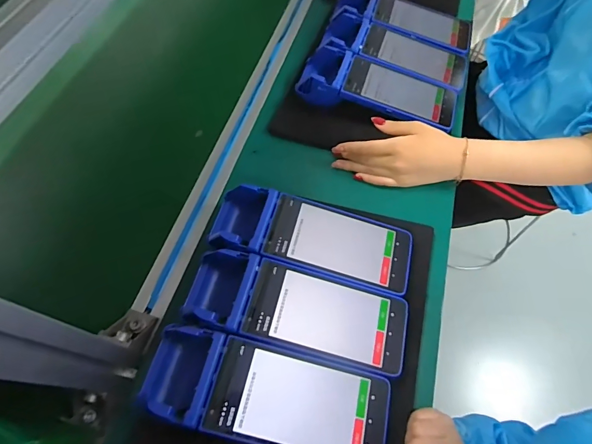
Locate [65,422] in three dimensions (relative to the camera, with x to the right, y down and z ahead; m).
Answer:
(-0.215, 0.187, 0.351)

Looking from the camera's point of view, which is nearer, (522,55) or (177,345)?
(177,345)

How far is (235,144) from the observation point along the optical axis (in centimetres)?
52.0

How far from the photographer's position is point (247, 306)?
0.357 meters

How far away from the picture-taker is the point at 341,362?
34.7 centimetres

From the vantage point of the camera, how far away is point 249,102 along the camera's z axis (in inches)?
22.13

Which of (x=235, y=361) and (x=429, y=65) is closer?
(x=235, y=361)

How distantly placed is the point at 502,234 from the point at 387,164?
3.266ft

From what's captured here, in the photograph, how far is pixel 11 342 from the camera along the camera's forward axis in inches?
8.67

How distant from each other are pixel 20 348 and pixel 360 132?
424 millimetres

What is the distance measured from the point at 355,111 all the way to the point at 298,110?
0.280 ft

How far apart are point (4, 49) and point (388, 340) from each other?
1.440 ft

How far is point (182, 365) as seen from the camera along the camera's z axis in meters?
0.362

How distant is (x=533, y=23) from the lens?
2.128 feet

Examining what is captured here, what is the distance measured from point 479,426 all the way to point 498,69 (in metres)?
0.617

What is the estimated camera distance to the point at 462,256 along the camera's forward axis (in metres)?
1.318

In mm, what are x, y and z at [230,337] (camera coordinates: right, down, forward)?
(-60, 106, 342)

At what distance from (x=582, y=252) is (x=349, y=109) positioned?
1192mm

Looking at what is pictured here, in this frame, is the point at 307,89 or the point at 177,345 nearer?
the point at 177,345

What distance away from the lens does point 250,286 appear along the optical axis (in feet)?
1.201

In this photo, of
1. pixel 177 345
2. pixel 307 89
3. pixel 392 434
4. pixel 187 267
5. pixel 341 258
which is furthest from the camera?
pixel 341 258

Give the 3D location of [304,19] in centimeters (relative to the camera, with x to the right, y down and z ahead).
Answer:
(1.6, -37.2, 65.7)

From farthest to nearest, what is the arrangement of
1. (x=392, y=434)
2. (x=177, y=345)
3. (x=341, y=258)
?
(x=341, y=258) → (x=177, y=345) → (x=392, y=434)
